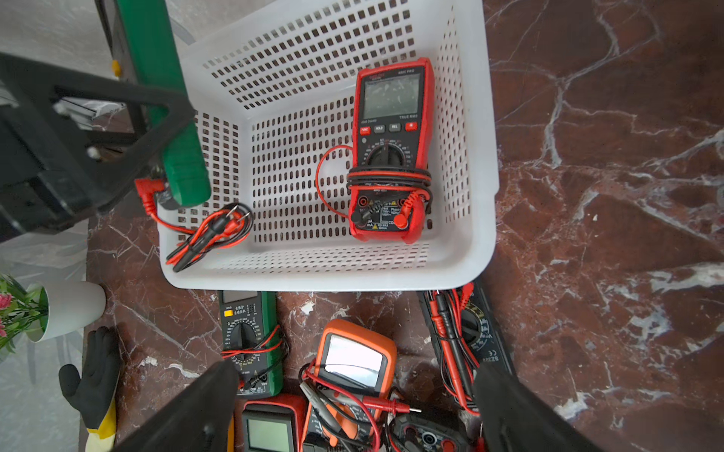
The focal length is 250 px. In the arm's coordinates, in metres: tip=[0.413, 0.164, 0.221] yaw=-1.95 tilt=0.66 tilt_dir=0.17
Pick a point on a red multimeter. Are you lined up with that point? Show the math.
Red multimeter: at (388, 177)
Going straight down, the gripper lands at: (421, 296)
Offset right in the image ≈ -0.022 m
Offset up in the image ≈ 0.106 m
Image right, in the arm's axes = (cos(yaw), sin(yaw)) = (cos(-1.95), sin(-1.95)) = (-0.370, -0.929)
Image up, in the arm's axes = (-sin(yaw), cos(yaw)) = (0.929, -0.370)
Move = offset right · image right + offset up · image up = -0.022 · (-0.370, -0.929) + 0.106 · (0.929, -0.370) = (0.107, -0.019) m
Goal = tip + move = (0.413, 0.164) + (0.107, -0.019) = (0.520, 0.145) m
Length of the move = √(0.107² + (-0.019)²) = 0.109 m
Lined up (within 0.02 m)? 0.109 ≥ 0.02, so no
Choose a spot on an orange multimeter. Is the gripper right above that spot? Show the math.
Orange multimeter: at (355, 361)
Going straight down, the gripper lands at: (421, 296)
Offset right in the image ≈ -0.064 m
Offset up in the image ≈ -0.063 m
Image right, in the arm's axes = (cos(yaw), sin(yaw)) = (cos(-1.95), sin(-1.95)) = (-0.370, -0.929)
Image up, in the arm's axes = (-sin(yaw), cos(yaw)) = (0.929, -0.370)
Move = offset right · image right + offset up · image up = -0.064 · (-0.370, -0.929) + (-0.063) · (0.929, -0.370) = (-0.035, 0.083) m
Goal = tip + move = (0.413, 0.164) + (-0.035, 0.083) = (0.378, 0.247) m
Length of the move = √((-0.035)² + 0.083²) = 0.090 m
Lined up (within 0.02 m)? 0.090 ≥ 0.02, so no
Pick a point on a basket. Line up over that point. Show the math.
Basket: at (270, 74)
Going straight down, the gripper lands at: (421, 296)
Offset right in the image ≈ -0.179 m
Offset up in the image ≈ 0.250 m
Image right, in the arm's axes = (cos(yaw), sin(yaw)) = (cos(-1.95), sin(-1.95)) = (-0.370, -0.929)
Image up, in the arm's axes = (-sin(yaw), cos(yaw)) = (0.929, -0.370)
Move = offset right · image right + offset up · image up = -0.179 · (-0.370, -0.929) + 0.250 · (0.929, -0.370) = (0.298, 0.074) m
Goal = tip + move = (0.413, 0.164) + (0.298, 0.074) = (0.711, 0.238) m
Length of the move = √(0.298² + 0.074²) = 0.307 m
Already lined up (within 0.02 m)? 0.307 ≥ 0.02, so no
